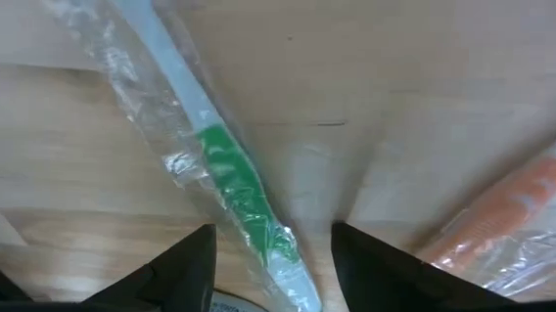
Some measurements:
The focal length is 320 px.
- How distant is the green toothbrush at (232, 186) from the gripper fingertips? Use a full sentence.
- The green toothbrush at (232, 186) sits 1 inch from the gripper's fingertips.
